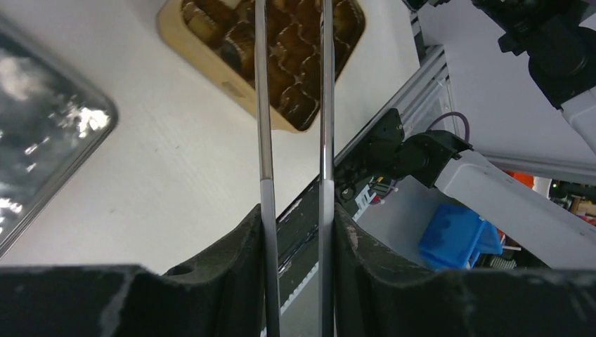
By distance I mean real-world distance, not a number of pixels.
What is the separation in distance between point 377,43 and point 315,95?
0.204 meters

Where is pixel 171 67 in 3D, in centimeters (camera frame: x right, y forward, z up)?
(-12.9, 29.5, 9.9)

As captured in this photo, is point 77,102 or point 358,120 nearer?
point 77,102

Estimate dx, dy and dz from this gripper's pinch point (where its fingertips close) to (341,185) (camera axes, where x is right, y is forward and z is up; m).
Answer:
(0.062, 0.330, -0.007)

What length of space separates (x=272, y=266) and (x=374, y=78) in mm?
450

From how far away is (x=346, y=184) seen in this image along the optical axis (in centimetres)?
48.7

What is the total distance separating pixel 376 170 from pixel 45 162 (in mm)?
404

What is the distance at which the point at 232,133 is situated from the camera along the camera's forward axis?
352 millimetres

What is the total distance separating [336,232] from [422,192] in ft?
2.099

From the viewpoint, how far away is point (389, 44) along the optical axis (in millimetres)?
511

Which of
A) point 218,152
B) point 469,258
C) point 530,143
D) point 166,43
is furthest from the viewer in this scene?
point 469,258

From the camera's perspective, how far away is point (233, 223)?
0.376 metres

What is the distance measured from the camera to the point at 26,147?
0.767ft

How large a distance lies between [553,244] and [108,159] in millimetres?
466

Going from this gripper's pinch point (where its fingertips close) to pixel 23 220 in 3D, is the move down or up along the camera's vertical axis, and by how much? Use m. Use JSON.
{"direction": "down", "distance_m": 0.022}

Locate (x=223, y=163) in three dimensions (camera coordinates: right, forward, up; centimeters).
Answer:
(-9.2, 35.2, 0.6)

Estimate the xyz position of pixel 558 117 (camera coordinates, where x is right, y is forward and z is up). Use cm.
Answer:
(49.6, 58.4, 10.1)

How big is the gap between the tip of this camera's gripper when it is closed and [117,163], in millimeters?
215

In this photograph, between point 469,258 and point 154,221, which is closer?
point 154,221

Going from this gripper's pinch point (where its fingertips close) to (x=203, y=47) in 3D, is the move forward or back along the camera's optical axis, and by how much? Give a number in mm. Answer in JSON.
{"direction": "forward", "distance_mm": 110}

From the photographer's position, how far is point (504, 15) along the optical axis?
31.1cm

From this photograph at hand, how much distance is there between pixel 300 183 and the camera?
437 mm

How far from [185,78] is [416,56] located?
44.2 cm

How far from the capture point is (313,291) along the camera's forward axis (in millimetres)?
493

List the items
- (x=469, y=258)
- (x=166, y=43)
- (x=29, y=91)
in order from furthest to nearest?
(x=469, y=258) > (x=166, y=43) > (x=29, y=91)

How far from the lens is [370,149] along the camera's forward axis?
0.492m

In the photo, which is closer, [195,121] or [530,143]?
[195,121]
